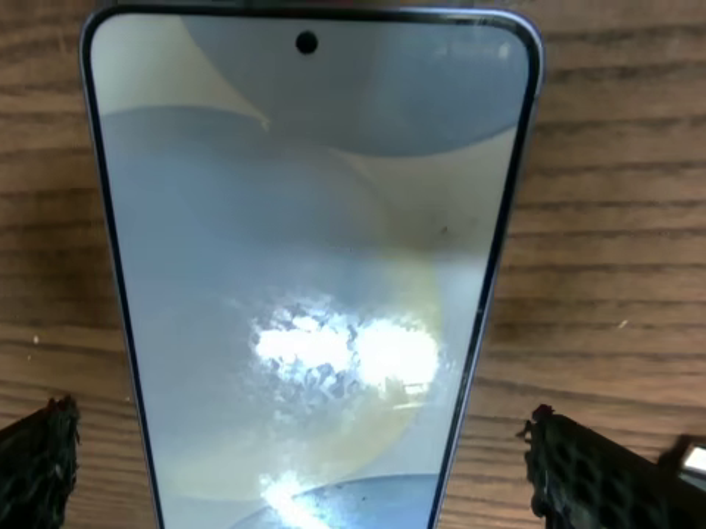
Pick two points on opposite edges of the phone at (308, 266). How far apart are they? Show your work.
Real size ≈ 7.5 cm
Edge pixels: (115, 266), (497, 266)
Apparent size = 497 − 115 = 382 px
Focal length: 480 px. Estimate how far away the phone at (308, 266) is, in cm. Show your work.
Distance from the camera = focal length × real size / apparent size = 480 × 7.5 / 382 = 9.4 cm
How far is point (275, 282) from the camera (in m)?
0.095
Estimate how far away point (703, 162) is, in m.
0.089
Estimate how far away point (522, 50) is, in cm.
7.5
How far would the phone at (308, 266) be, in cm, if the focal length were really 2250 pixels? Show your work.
Distance from the camera = focal length × real size / apparent size = 2250 × 7.5 / 382 = 44.2 cm
